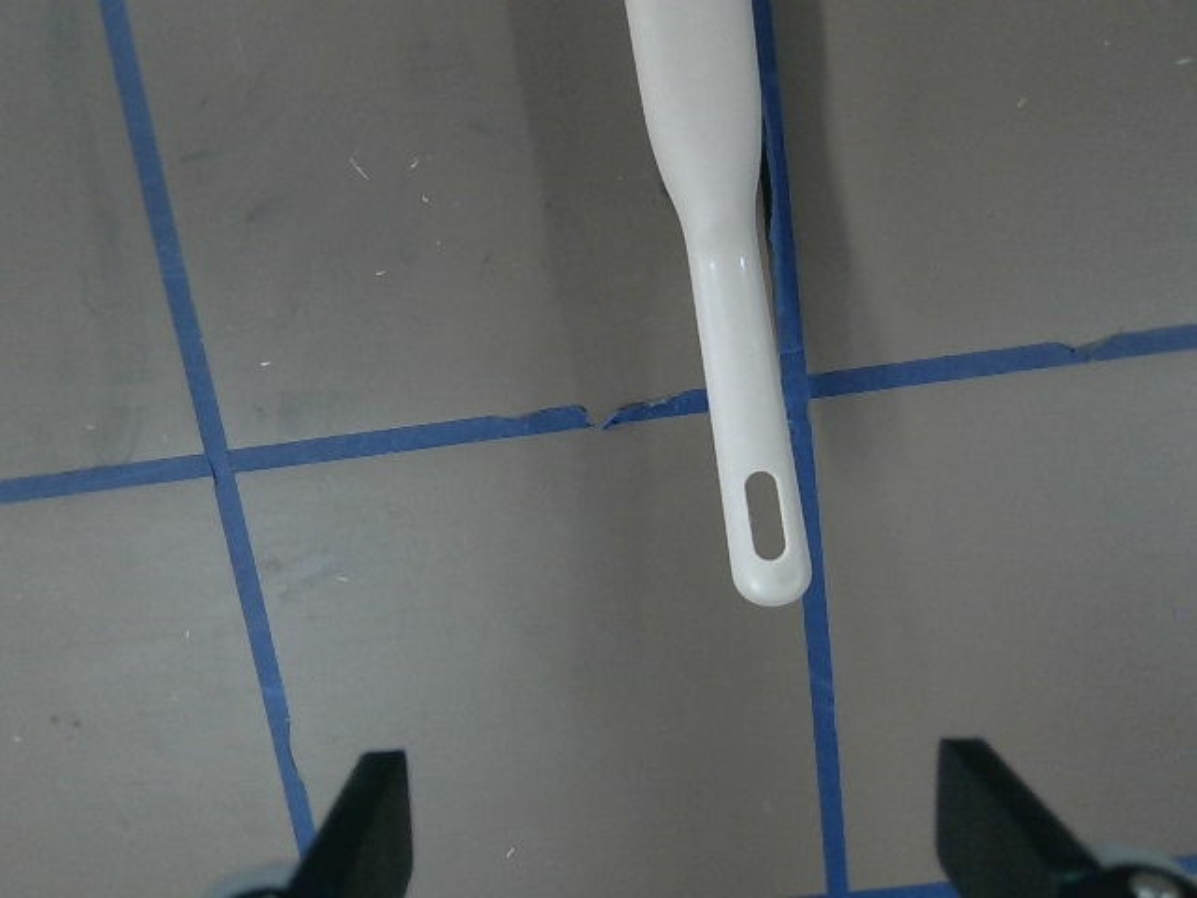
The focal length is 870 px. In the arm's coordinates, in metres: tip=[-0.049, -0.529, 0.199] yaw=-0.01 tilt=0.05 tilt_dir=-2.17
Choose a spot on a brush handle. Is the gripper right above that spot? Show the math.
Brush handle: at (692, 45)
Going straight down, the gripper lands at: (649, 519)
Gap right in the image ≈ 0.015 m
Gap up in the image ≈ 0.165 m
Image right, in the arm's axes = (cos(yaw), sin(yaw)) = (cos(-0.01), sin(-0.01)) = (1.000, -0.010)
Image up, in the arm's axes = (-sin(yaw), cos(yaw)) = (0.010, 1.000)
Move = gap right * image right + gap up * image up = 0.015 * (1.000, -0.010) + 0.165 * (0.010, 1.000) = (0.017, 0.165) m
New position = tip + move = (-0.049, -0.529) + (0.017, 0.165) = (-0.032, -0.364) m
Distance to move = sqrt(0.017^2 + 0.165^2) = 0.166 m
Lined up (within 0.02 m)? 0.166 >= 0.02, so no
